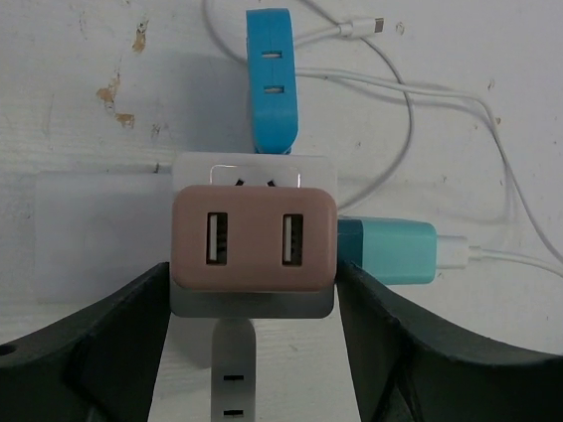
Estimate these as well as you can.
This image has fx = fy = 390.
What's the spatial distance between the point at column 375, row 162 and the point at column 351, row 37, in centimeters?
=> 8 cm
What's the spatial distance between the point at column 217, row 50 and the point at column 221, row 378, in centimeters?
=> 16 cm
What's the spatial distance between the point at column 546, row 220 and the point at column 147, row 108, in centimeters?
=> 32 cm
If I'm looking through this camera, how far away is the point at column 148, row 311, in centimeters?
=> 12 cm
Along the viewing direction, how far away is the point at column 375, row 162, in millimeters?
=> 245 mm
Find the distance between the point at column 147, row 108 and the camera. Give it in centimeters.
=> 19 cm
